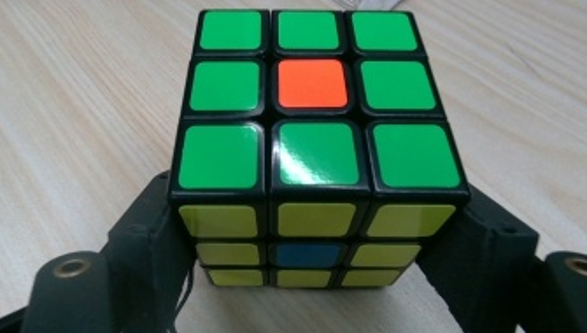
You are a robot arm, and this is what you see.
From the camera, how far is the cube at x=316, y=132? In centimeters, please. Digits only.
6.9

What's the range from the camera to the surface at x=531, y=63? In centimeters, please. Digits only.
17.5

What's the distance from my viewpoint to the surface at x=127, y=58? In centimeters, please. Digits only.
16.4

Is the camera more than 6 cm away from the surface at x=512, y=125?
Yep

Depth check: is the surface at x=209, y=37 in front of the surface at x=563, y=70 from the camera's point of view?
Yep

